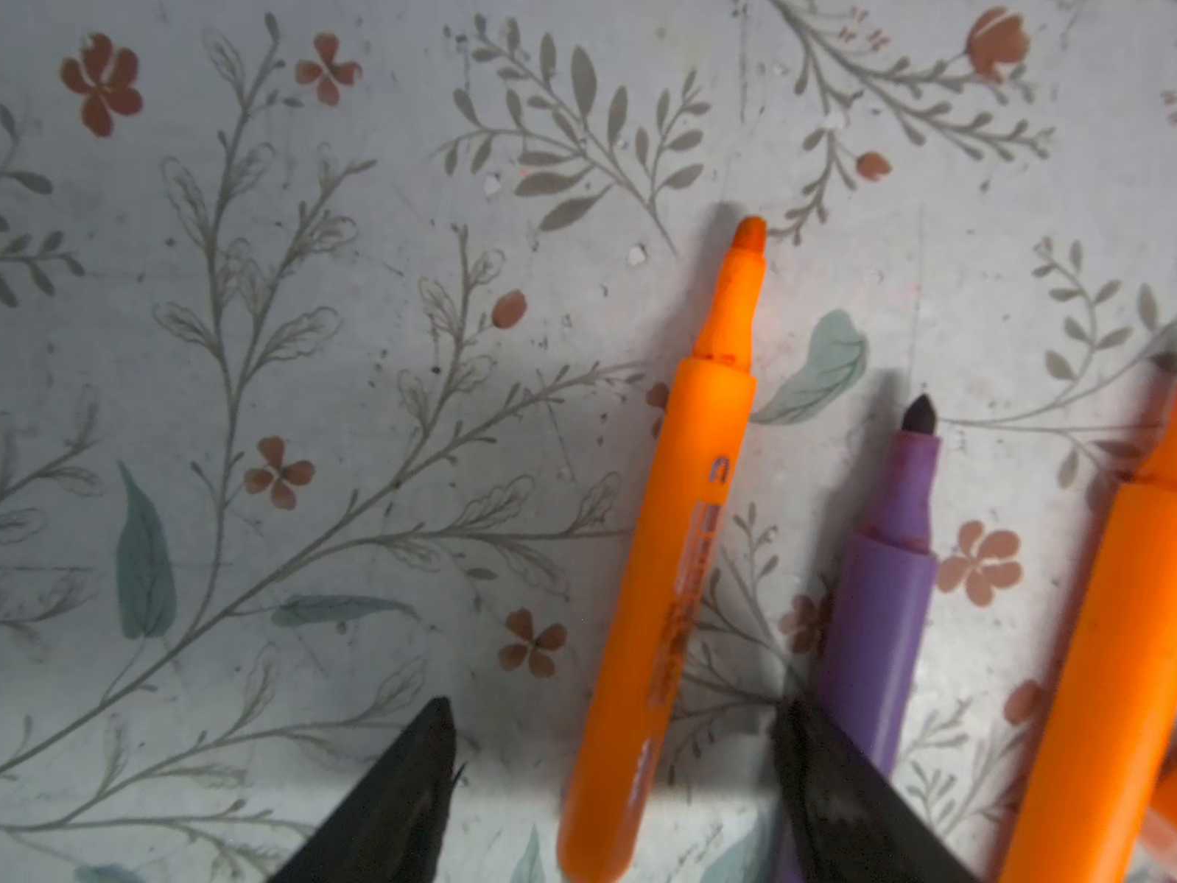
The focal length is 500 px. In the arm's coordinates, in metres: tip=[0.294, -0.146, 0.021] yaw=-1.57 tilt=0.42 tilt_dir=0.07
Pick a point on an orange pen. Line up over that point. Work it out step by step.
Orange pen: at (675, 550)
Going straight down, the gripper lands at: (614, 728)
Gap right in the picture ≈ 0.011 m
Gap up in the picture ≈ 0.032 m
Picture right, in the arm's axes = (cos(yaw), sin(yaw)) = (cos(-1.57), sin(-1.57)) = (0.001, -1.000)
Picture up, in the arm's axes = (-sin(yaw), cos(yaw)) = (1.000, 0.001)
Move = gap right · picture right + gap up · picture up = 0.011 · (0.001, -1.000) + 0.032 · (1.000, 0.001) = (0.032, -0.011) m
New position = tip + move = (0.294, -0.146) + (0.032, -0.011) = (0.326, -0.157) m
Distance to move = √(0.032² + (-0.011)²) = 0.034 m
Lined up to begin with (within 0.02 m)? 0.034 ≥ 0.02, so no
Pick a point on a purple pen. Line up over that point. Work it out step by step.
Purple pen: at (883, 596)
Going straight down, the gripper lands at: (614, 728)
Gap right in the picture ≈ 0.049 m
Gap up in the picture ≈ 0.025 m
Picture right, in the arm's axes = (cos(yaw), sin(yaw)) = (cos(-1.57), sin(-1.57)) = (0.001, -1.000)
Picture up, in the arm's axes = (-sin(yaw), cos(yaw)) = (1.000, 0.001)
Move = gap right · picture right + gap up · picture up = 0.049 · (0.001, -1.000) + 0.025 · (1.000, 0.001) = (0.025, -0.049) m
New position = tip + move = (0.294, -0.146) + (0.025, -0.049) = (0.319, -0.195) m
Distance to move = √(0.025² + (-0.049)²) = 0.055 m
Lined up to begin with (within 0.02 m)? 0.055 ≥ 0.02, so no
